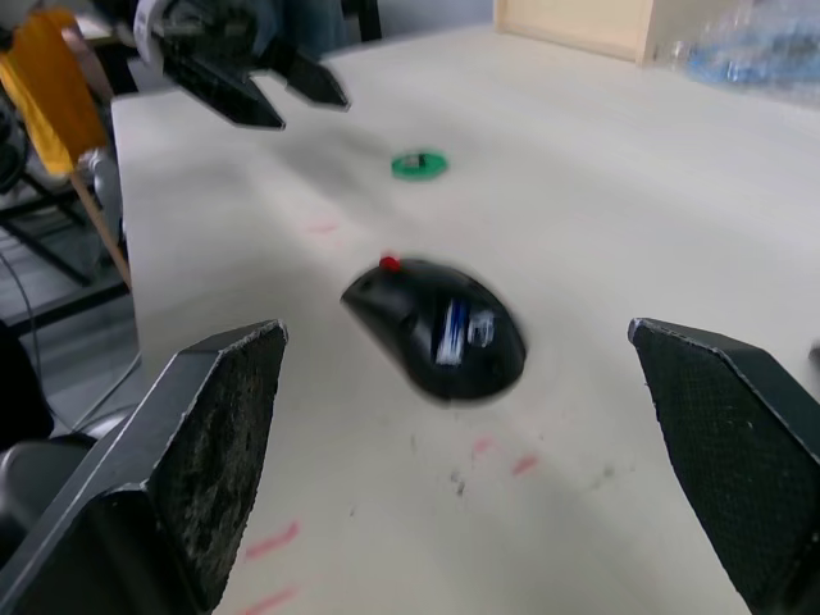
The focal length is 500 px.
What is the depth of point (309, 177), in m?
0.430
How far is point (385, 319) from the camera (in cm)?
24.8
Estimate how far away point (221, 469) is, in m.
0.070
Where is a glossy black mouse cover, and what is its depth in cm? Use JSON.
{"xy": [454, 338], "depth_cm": 22.7}
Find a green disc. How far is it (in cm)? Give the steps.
Location: (417, 165)
Edge pixels: (392, 165), (447, 165)
Size in the image = 447 - 392 = 55 px
Physical size ≈ 4.6 cm
Distance from the camera = focal length × physical size / size in the image = 500 × 4.6 / 55 = 41.8 cm
